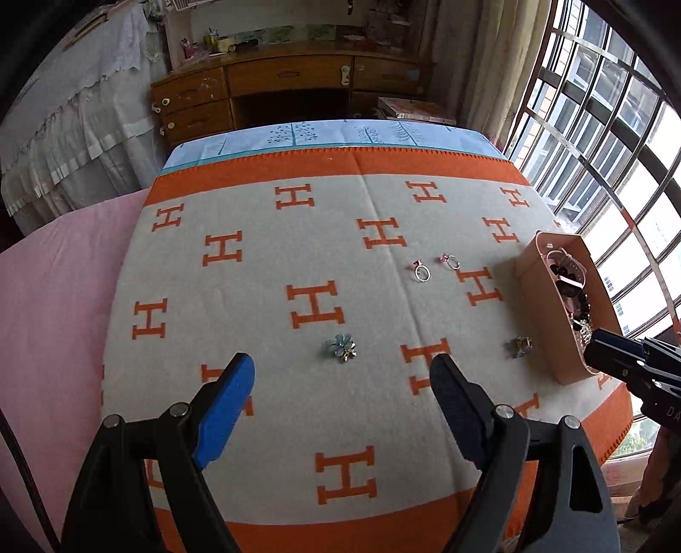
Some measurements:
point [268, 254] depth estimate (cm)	26
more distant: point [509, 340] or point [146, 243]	point [146, 243]
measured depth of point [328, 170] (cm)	34
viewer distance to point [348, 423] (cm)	19
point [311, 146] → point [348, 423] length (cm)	39
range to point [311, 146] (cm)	37
